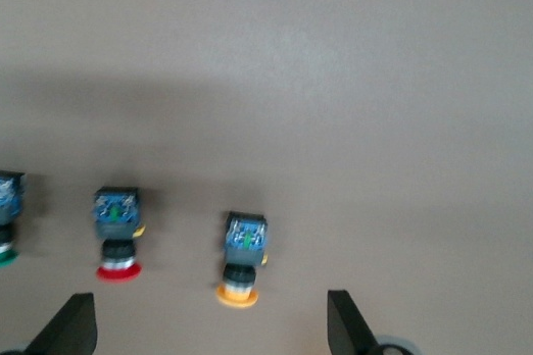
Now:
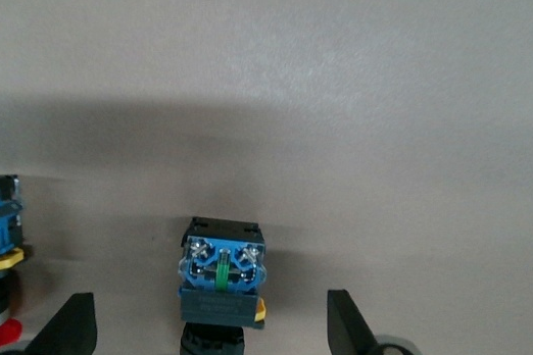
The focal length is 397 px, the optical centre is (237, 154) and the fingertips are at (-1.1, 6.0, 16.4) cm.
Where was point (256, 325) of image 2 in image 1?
[262, 266]
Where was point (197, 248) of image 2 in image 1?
[235, 227]
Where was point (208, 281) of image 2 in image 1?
[240, 243]
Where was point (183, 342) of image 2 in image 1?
[224, 272]
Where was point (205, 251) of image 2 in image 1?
[239, 229]
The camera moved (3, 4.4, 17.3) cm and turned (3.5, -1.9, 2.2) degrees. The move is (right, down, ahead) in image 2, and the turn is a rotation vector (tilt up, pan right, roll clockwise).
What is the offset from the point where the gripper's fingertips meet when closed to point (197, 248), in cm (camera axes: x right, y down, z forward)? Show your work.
In image 1: (235, 227)
Lens distortion: small
With the camera's turn undone = (235, 227) rotated by (-3.5, 1.9, -2.2) degrees = (252, 252)
Parallax in x = 252 - 197 = 55 px
Pixels from centre = 252 - 237 = 15 px
Depth = (focal length * move right - pixels from centre * move ahead) / parallax = (397 * 3 - 15 * 17.3) / 55 = (1191 - 259.5) / 55 = 931.5 / 55 = 16.9 cm
Right of the camera = (x - centre x) * depth / focal length = (197 - 237) * 16.9 / 397 = -1.7 cm
Down from the camera = (y - centre y) * depth / focal length = (248 - 154) * 16.9 / 397 = 4.0 cm
From the fingertips = (right, down, depth) - fingertips = (-1.7, 4.0, 16.9) - (-1.1, 6.0, 16.4) = (-0.6, -2.0, 0.5) cm
If I closed now, would that point be between the fingertips? no
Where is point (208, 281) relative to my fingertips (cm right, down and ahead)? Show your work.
In image 1: (240, 243)
Lens distortion: small
With the camera's turn undone = (240, 243) rotated by (-3.5, 1.9, -2.2) degrees = (257, 269)
Parallax in x = 257 - 208 = 49 px
Pixels from centre = 257 - 237 = 20 px
Depth = (focal length * move right - pixels from centre * move ahead) / parallax = (397 * 3 - 20 * 17.3) / 49 = (1191 - 346) / 49 = 845 / 49 = 17.2 cm
Right of the camera = (x - centre x) * depth / focal length = (208 - 237) * 17.2 / 397 = -1.3 cm
Down from the camera = (y - centre y) * depth / focal length = (281 - 154) * 17.2 / 397 = 5.5 cm
From the fingertips = (right, down, depth) - fingertips = (-1.3, 5.5, 17.2) - (-1.1, 6.0, 16.4) = (-0.2, -0.5, 0.8) cm
If I closed now, would that point be between the fingertips? maybe
